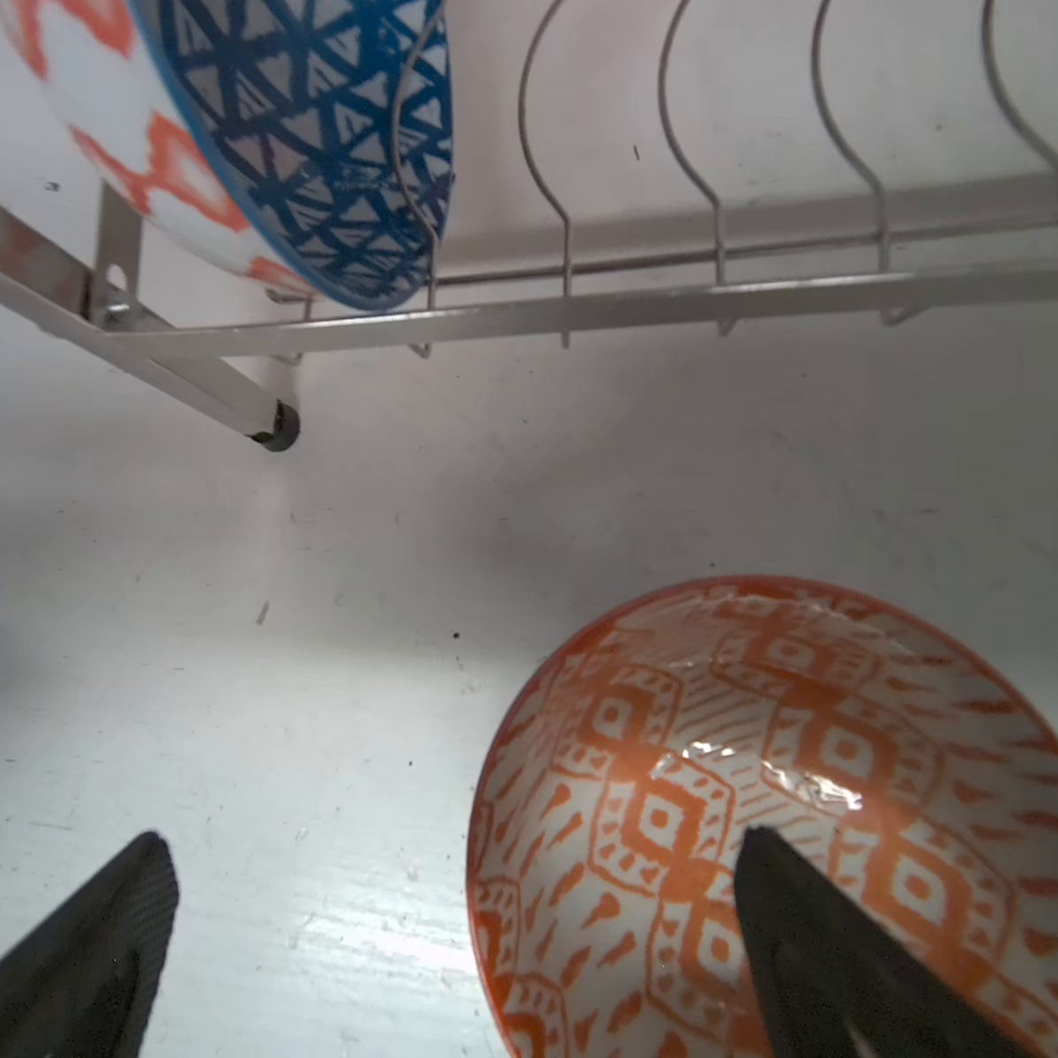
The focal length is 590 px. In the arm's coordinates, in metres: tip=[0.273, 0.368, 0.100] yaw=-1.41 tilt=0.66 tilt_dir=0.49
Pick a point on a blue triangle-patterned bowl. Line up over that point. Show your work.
Blue triangle-patterned bowl: pixel (279, 75)
Going straight down, the gripper lands at: (486, 799)
Offset right in the image ≈ -0.051 m
Offset up in the image ≈ 0.165 m
Image right, in the arm's axes = (cos(yaw), sin(yaw)) = (cos(-1.41), sin(-1.41)) = (0.160, -0.987)
Image up, in the arm's axes = (-sin(yaw), cos(yaw)) = (0.987, 0.160)
Move = offset right × image right + offset up × image up = -0.051 × (0.160, -0.987) + 0.165 × (0.987, 0.160) = (0.155, 0.077) m
Target = tip + move = (0.273, 0.368) + (0.155, 0.077) = (0.428, 0.445) m
Distance to move = √(0.155² + 0.077²) = 0.173 m
Lined up already (within 0.02 m)? 0.173 ≥ 0.02, so no
